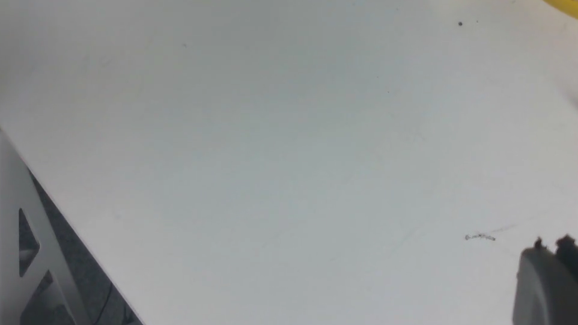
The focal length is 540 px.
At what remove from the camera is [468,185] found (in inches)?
12.37

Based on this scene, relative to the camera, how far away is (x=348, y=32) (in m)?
0.373

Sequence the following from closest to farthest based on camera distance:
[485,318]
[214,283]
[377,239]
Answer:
[485,318]
[377,239]
[214,283]

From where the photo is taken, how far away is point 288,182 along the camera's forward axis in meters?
0.354

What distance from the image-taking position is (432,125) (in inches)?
13.09

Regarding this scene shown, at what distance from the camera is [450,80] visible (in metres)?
0.337

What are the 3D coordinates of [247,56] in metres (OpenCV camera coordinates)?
(-0.029, -0.076, 0.394)

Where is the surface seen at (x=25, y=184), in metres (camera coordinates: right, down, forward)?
(-0.229, 0.019, 0.502)

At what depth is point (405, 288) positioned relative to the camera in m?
0.310

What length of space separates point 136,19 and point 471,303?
32.4 cm

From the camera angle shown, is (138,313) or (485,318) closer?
(485,318)

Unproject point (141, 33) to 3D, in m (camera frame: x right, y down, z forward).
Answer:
(-0.113, -0.099, 0.433)

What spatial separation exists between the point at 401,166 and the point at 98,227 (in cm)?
21.5

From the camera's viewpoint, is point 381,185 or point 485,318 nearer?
point 485,318

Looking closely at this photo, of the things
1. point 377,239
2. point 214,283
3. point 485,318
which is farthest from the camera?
point 214,283

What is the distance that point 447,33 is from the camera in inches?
13.68

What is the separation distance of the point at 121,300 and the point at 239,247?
237mm

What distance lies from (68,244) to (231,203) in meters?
0.267

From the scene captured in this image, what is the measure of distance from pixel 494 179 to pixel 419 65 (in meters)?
0.090

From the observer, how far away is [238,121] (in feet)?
1.249

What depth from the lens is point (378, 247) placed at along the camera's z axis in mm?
322

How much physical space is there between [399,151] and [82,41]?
0.902 feet

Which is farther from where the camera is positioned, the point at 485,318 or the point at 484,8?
the point at 484,8
